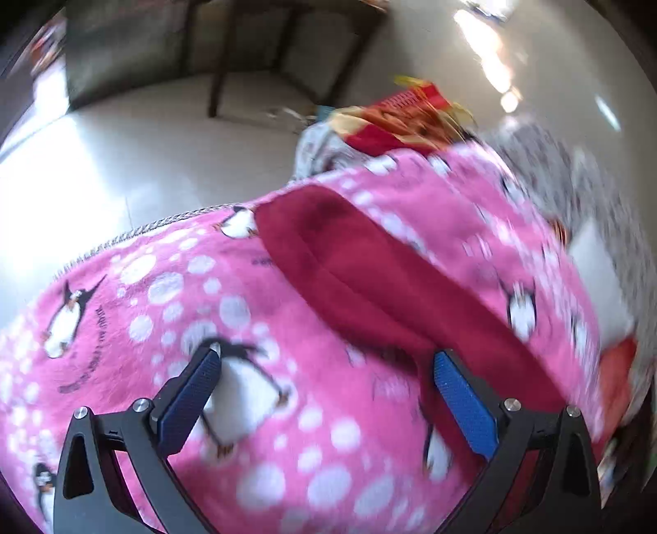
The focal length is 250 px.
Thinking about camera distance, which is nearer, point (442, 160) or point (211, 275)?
point (211, 275)

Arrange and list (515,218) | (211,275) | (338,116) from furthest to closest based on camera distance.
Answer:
(338,116) > (515,218) > (211,275)

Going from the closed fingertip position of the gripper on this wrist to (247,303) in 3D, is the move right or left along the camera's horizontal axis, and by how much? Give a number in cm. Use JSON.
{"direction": "left", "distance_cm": 4.6}

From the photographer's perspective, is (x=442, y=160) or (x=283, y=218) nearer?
(x=283, y=218)

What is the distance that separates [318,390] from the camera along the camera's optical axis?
118 mm

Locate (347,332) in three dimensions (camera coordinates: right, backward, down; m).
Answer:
(0.012, -0.137, 0.031)

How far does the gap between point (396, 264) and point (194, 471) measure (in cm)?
15.8

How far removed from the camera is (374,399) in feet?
0.387

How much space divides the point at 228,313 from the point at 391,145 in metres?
0.320

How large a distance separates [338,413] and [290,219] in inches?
4.79

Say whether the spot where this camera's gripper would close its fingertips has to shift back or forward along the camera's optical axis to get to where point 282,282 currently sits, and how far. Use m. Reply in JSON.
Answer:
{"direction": "forward", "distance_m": 0.025}

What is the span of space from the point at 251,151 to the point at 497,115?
1.152 m

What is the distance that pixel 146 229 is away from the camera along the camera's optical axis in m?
0.156

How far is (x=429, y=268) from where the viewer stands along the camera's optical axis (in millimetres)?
159

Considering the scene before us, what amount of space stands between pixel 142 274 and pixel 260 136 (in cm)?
123.4

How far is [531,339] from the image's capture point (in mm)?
161

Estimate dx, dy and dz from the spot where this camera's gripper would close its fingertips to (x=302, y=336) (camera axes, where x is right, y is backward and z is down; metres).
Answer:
(-0.013, -0.008, -0.001)

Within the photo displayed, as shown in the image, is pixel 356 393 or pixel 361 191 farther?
pixel 361 191

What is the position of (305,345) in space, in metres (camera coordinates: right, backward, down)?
(-0.012, -0.135, 0.038)

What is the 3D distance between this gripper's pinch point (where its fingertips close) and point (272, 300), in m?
0.042

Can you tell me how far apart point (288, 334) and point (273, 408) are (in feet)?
0.142

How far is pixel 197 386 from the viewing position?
0.085 m

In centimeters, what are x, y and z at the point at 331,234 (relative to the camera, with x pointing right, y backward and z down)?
(0.3, -16.5, -2.8)

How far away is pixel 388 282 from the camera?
0.463ft

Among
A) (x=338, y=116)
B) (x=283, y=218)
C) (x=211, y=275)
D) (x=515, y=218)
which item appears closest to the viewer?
(x=211, y=275)

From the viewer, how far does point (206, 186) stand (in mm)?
868

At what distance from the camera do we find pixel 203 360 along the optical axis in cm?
9.5
